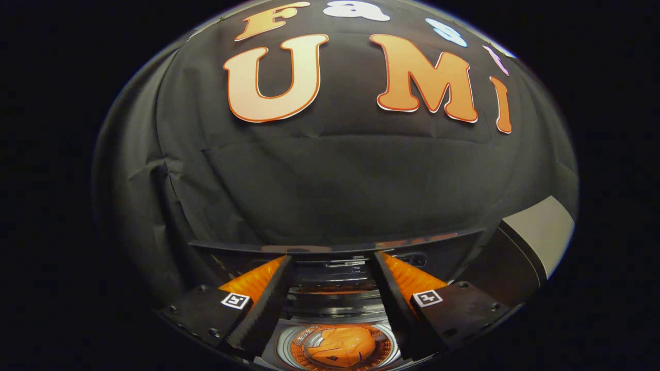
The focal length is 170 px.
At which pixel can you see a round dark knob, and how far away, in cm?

no round dark knob in this image

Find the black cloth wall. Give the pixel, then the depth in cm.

(335,180), 49.4 centimeters

